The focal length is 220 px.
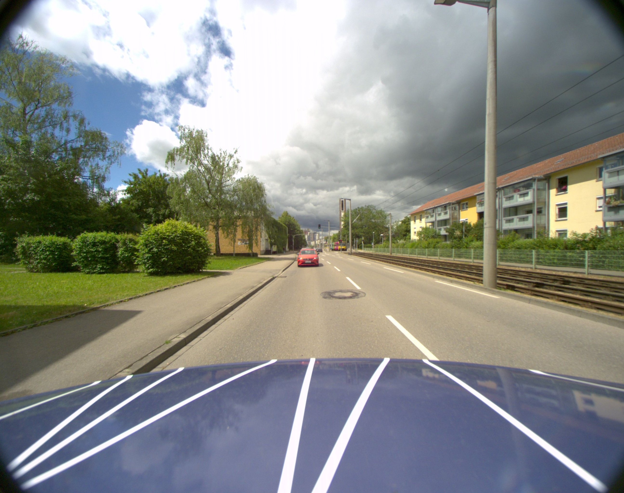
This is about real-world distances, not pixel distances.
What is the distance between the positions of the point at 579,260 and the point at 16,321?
22.5 meters

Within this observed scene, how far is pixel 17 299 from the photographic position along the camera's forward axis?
6108 millimetres

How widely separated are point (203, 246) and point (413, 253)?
31.1 metres

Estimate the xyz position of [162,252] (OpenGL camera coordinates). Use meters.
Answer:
(-6.65, -0.17, -9.68)

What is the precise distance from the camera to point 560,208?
23.0 m

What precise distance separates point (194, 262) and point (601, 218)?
1167 inches

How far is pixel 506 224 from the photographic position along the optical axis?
25636 mm

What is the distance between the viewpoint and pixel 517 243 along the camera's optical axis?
16376 millimetres

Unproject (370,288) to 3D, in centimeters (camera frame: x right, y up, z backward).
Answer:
(214, -149, -823)

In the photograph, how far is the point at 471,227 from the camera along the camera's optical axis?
2304 cm

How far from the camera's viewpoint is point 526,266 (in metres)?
14.8

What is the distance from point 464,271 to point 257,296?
1331cm

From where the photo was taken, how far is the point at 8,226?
16.1m

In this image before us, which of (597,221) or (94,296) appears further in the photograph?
(597,221)

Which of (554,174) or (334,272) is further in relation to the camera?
(554,174)

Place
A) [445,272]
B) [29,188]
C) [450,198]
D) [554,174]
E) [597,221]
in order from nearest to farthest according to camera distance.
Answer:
[445,272]
[29,188]
[597,221]
[554,174]
[450,198]

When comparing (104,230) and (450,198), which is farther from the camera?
(450,198)

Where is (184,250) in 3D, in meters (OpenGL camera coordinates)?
(-5.95, -0.07, -10.11)

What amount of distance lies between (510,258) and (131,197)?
39.7 meters

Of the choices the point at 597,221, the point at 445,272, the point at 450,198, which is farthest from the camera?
the point at 450,198

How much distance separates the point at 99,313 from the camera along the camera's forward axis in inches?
202

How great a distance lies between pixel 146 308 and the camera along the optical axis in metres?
5.76

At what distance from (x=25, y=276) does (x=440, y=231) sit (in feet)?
140
